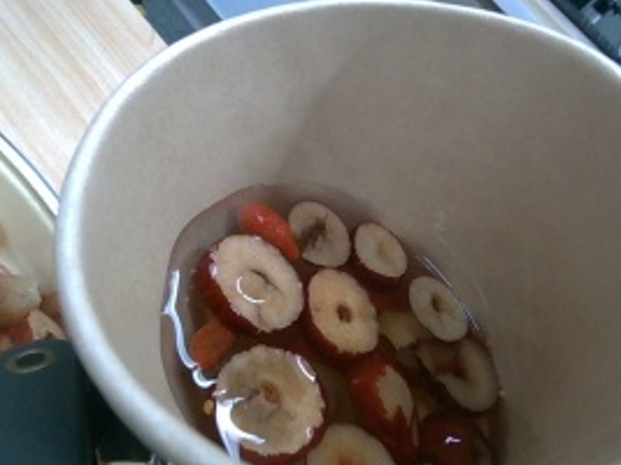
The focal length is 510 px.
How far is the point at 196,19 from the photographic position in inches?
68.09

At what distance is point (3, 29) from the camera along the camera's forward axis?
0.34 m

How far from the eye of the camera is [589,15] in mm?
1527

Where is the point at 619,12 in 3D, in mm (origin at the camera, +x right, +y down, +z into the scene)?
(914, -650, 1473)

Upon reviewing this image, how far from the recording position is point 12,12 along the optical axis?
1.177 feet

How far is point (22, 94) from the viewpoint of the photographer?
0.32 meters

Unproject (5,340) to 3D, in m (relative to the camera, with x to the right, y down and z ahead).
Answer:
(-0.068, 0.024, 0.112)

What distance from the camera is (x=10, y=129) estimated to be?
0.980ft

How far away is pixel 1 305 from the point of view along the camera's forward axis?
0.387ft

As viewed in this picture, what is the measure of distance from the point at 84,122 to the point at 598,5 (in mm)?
1671

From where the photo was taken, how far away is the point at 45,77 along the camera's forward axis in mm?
339
